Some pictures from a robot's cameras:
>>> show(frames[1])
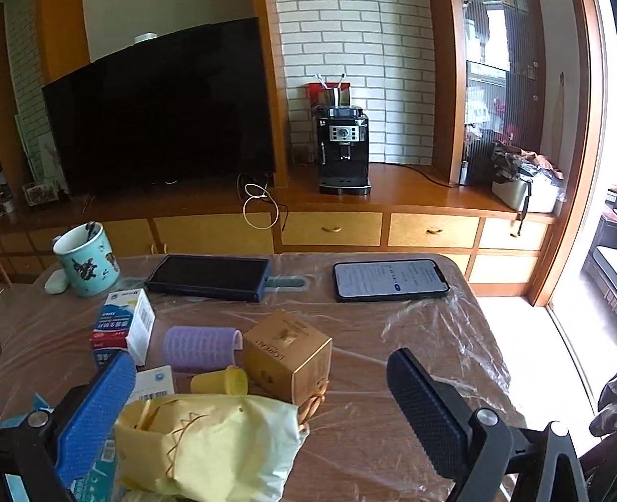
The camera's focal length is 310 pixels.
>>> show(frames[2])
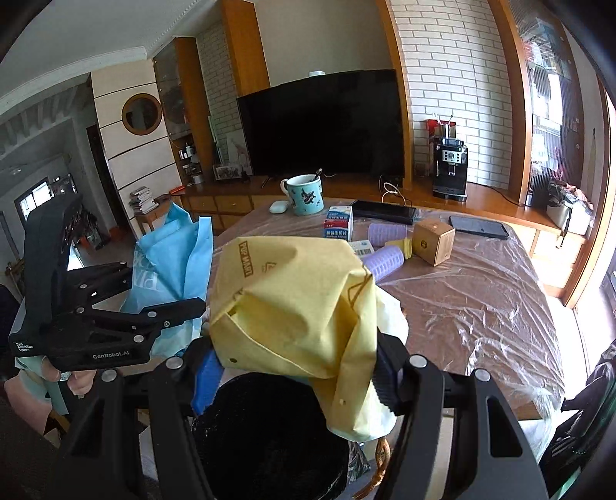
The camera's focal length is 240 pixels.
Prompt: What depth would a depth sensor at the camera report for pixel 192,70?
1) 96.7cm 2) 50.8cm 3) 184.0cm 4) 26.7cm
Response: 3

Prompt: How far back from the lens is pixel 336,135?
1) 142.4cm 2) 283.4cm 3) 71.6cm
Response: 1

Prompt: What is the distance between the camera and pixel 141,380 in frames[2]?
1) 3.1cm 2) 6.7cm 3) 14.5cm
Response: 2

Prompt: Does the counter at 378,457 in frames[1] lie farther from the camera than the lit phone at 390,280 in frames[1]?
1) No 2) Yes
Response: 1

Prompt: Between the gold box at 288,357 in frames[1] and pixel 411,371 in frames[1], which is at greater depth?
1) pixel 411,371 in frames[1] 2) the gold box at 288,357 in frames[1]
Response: 2

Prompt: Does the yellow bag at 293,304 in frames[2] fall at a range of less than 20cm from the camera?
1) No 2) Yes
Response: 2

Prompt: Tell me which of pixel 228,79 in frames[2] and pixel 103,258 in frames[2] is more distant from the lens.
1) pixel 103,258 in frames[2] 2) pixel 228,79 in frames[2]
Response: 1

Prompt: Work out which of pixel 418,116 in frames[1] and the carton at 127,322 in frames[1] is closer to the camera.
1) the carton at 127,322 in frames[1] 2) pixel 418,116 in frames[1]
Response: 1

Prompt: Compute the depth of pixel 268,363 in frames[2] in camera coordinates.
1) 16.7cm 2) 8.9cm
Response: 2

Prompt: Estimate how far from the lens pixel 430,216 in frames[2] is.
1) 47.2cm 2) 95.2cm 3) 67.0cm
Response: 1

